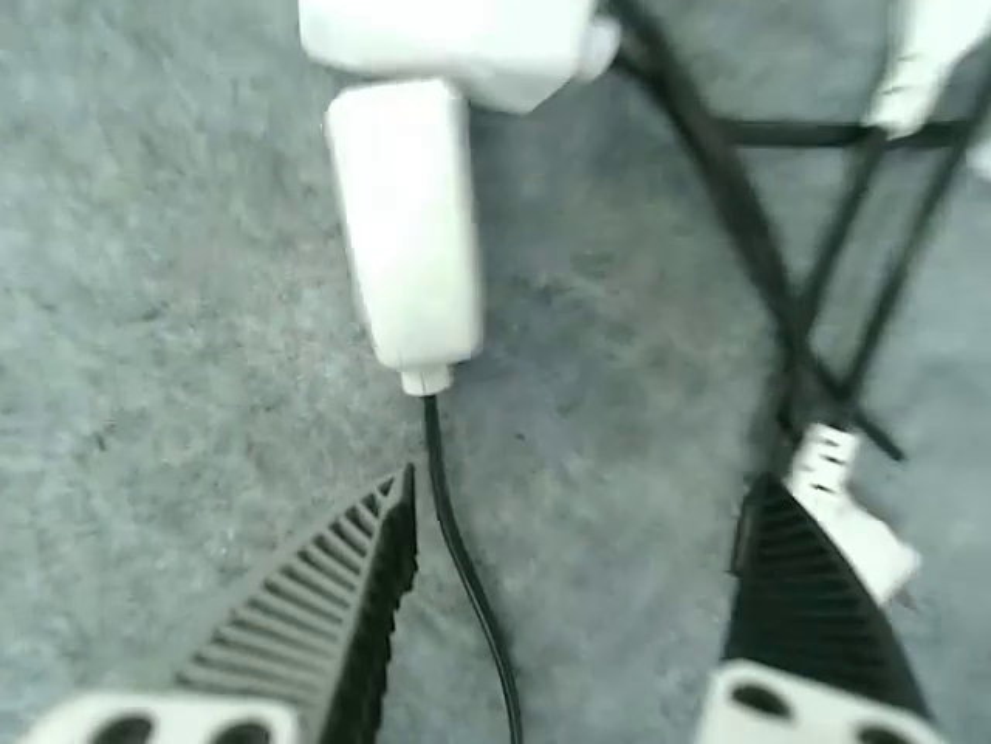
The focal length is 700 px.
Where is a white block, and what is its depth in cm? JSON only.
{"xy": [449, 41], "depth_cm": 12.5}
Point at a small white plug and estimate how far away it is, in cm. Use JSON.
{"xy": [844, 506], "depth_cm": 17.5}
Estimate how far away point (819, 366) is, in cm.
17.2
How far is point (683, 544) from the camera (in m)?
0.176
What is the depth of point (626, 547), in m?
0.174
